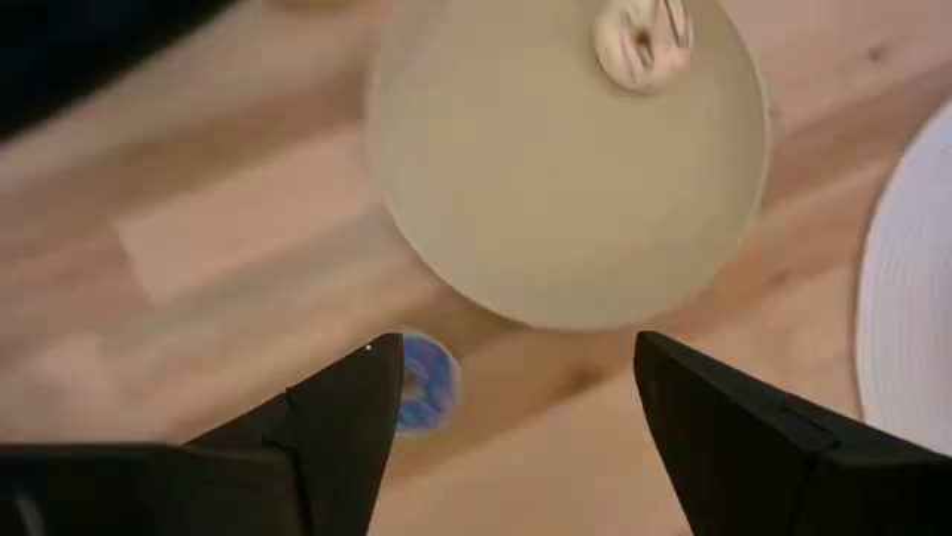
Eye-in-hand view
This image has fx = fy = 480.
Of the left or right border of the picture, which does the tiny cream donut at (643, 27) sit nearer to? right
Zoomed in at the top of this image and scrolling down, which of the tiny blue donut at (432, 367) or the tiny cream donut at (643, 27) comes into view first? the tiny cream donut
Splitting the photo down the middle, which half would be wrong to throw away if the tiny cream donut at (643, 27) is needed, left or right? right
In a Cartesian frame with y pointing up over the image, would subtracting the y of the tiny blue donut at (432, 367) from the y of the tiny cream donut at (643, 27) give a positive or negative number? positive
